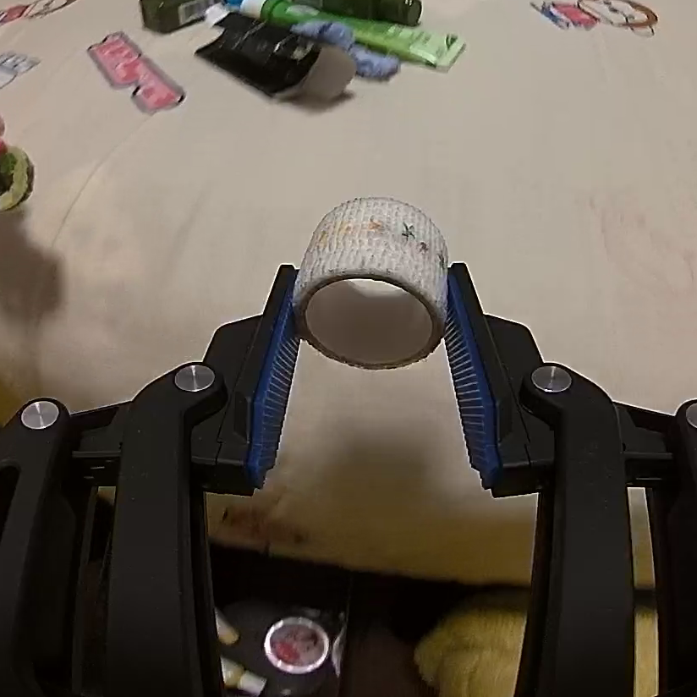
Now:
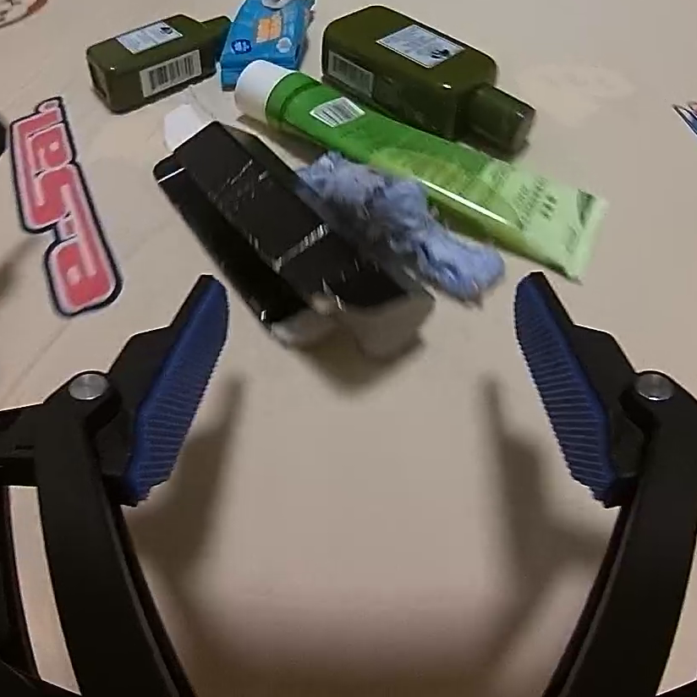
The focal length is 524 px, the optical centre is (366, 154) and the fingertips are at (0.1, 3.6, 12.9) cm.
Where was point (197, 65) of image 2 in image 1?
[213, 3]
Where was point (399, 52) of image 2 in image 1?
out of view
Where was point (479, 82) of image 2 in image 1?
out of view
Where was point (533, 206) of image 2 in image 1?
[417, 40]
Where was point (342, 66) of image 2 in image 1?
out of view
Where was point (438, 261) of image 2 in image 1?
[361, 62]
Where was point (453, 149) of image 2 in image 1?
[372, 23]
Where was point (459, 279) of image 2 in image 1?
[372, 68]
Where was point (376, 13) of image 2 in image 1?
out of view
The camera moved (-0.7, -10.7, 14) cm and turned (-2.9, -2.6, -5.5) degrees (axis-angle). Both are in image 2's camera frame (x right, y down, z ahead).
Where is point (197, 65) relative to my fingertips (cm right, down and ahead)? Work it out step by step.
Match in image 1: (213, 3)
Lens distortion: too large to triangulate
Estimated depth ~ 25.8 cm
Right of the camera ~ -8.8 cm
Down from the camera ~ -4.6 cm
From the fingertips = (right, down, depth) - fingertips = (-8.8, -4.6, 25.8) - (0.1, 3.6, 12.9) = (-8.9, -8.2, 12.9) cm
Would closing now pinch that exact spot? no
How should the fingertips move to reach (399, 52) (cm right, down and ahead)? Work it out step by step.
Match in image 1: out of view, so can't triangulate
Estimated depth ~ 23.2 cm
Right of the camera = (x - centre x) * depth / focal length = (399 - 366) * 23.2 / 524 = 1.5 cm
Down from the camera = (y - centre y) * depth / focal length = (52 - 154) * 23.2 / 524 = -4.5 cm
From the fingertips = (right, down, depth) - fingertips = (1.5, -4.5, 23.2) - (0.1, 3.6, 12.9) = (1.4, -8.1, 10.3) cm
Would closing now pinch that exact spot? no
